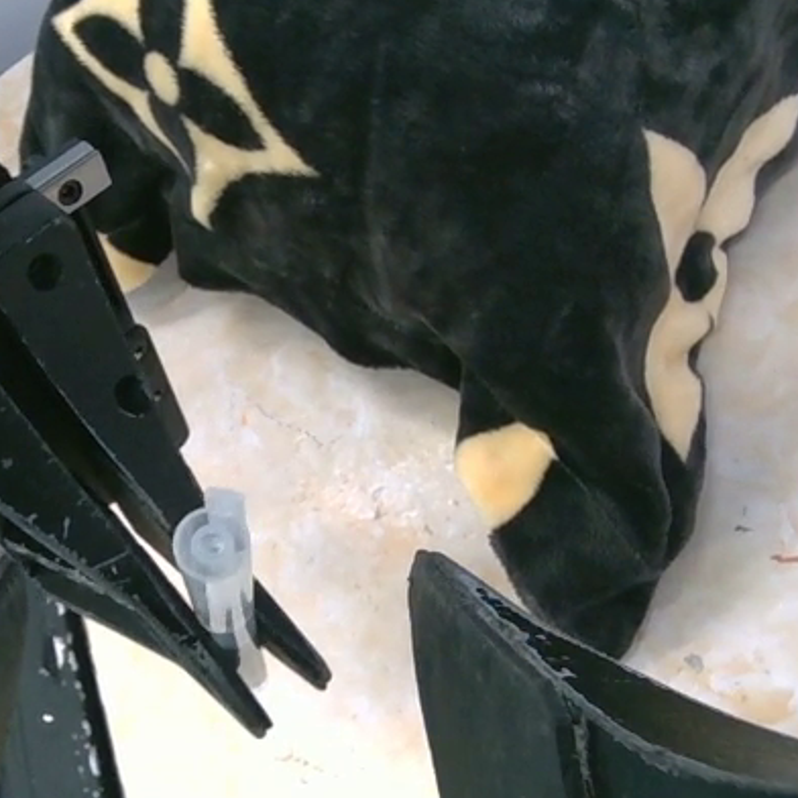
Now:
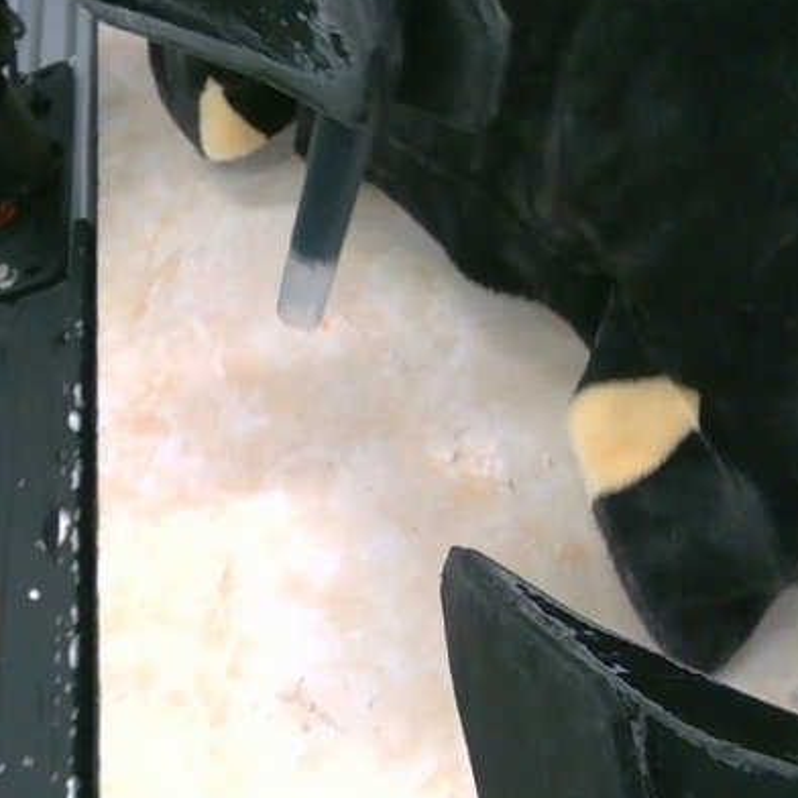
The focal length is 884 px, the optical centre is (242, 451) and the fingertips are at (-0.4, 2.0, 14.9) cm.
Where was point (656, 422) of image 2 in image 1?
[523, 458]
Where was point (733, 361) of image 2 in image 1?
[557, 408]
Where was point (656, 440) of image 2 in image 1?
[527, 472]
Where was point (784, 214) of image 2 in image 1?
[559, 291]
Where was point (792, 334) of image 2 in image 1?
[595, 378]
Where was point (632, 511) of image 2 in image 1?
[520, 538]
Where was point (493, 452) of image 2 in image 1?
[407, 504]
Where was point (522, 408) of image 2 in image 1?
[422, 459]
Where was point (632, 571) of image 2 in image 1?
[528, 590]
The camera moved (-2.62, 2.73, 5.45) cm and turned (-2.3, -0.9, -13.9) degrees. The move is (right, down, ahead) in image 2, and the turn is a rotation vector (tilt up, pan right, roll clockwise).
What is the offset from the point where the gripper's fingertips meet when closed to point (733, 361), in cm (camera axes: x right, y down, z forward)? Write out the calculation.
Same point in image 1: (557, 408)
Lens distortion: small
Without the rotation = (557, 408) rotated by (2.3, 0.9, 13.9) degrees = (578, 452)
Disparity in x = 578 - 733 = -155 px
Pixels from centre = 578 - 242 = 336 px
Depth = (focal length · move right - pixels from centre · move ahead) / disparity = (884 · (-2.62) - 336 · 5.45) / (-155) = (-2316.08 - 1831.2) / (-155) = -4147.28 / (-155) = 26.8 cm
Right of the camera = (x - centre x) · depth / focal length = (733 - 242) · 26.8 / 884 = 14.9 cm
Down from the camera = (y - centre y) · depth / focal length = (361 - 451) · 26.8 / 884 = -2.7 cm
Offset = (right, down, depth) - fingertips = (14.9, -2.7, 26.8) - (-0.4, 2.0, 14.9) = (15.3, -4.7, 11.9) cm
Would the fingertips close on that exact spot? no
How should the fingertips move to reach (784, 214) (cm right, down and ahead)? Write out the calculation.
Same point in image 1: (559, 291)
Lens distortion: small
Without the rotation = (559, 291) rotated by (2.3, 0.9, 13.9) degrees = (611, 337)
Disparity in x = 611 - 784 = -173 px
Pixels from centre = 611 - 242 = 369 px
Depth = (focal length · move right - pixels from centre · move ahead) / disparity = (884 · (-2.62) - 369 · 5.45) / (-173) = (-2316.08 - 2011.05) / (-173) = -4327.13 / (-173) = 25.0 cm
Right of the camera ≈ 15.5 cm
Down from the camera ≈ -6.8 cm
Offset = (right, down, depth) - fingertips = (15.5, -6.8, 25.0) - (-0.4, 2.0, 14.9) = (15.9, -8.8, 10.1) cm
Would the fingertips close on that exact spot? no
